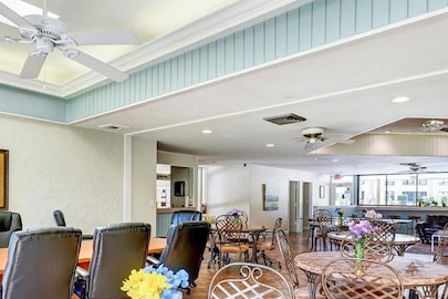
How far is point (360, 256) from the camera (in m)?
2.83
